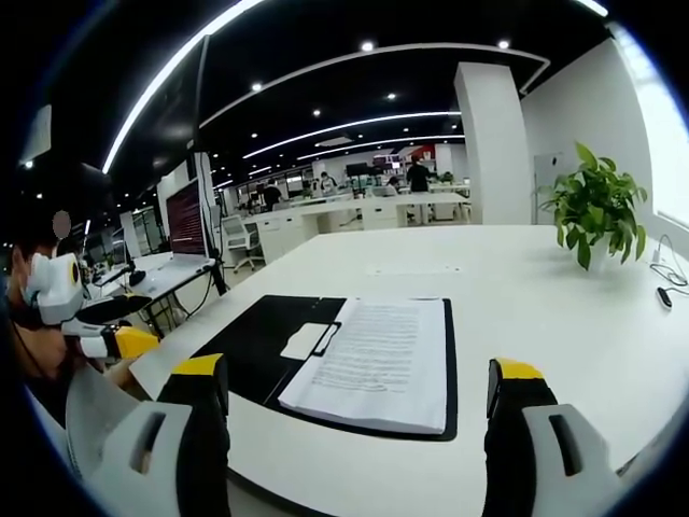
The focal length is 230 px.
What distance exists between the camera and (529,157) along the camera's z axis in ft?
6.488

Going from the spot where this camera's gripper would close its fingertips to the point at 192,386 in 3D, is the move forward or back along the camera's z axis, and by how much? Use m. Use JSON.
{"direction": "back", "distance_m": 0.059}

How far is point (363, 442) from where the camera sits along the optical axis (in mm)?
199

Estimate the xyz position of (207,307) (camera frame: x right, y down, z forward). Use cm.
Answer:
(-45.2, 13.5, 59.0)

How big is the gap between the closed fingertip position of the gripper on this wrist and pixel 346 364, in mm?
211

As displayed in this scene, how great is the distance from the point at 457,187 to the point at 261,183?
16.351 ft

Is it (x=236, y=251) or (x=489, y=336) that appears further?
(x=236, y=251)

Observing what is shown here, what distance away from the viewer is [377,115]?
14.700 ft

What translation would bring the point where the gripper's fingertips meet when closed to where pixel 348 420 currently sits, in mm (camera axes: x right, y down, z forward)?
(-10, 124, 98)

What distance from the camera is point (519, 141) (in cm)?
194.2

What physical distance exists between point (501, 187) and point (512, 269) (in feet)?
7.846

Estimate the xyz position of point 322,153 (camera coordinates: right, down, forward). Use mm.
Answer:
(-837, -3000, 5630)

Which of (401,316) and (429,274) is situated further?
(429,274)

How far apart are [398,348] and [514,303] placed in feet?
0.916

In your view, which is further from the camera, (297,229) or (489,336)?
(297,229)

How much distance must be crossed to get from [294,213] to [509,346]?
9.051ft

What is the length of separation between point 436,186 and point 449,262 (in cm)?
470.9

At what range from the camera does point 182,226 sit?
1.932 ft

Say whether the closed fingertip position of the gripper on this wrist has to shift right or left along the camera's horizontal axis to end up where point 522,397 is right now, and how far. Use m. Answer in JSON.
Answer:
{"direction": "right", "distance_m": 0.059}

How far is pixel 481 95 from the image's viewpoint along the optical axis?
1866mm

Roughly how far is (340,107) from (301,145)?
1.841 m

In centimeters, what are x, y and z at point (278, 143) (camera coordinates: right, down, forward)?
(-194.6, -311.9, 509.1)

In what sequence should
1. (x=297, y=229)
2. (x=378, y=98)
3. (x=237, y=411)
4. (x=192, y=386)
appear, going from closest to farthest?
(x=192, y=386) < (x=237, y=411) < (x=297, y=229) < (x=378, y=98)

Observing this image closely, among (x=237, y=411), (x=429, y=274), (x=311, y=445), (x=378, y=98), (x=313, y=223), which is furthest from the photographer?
(x=378, y=98)

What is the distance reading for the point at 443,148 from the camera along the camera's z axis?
5453mm

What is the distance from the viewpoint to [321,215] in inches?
132.87

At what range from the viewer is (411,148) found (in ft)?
18.335
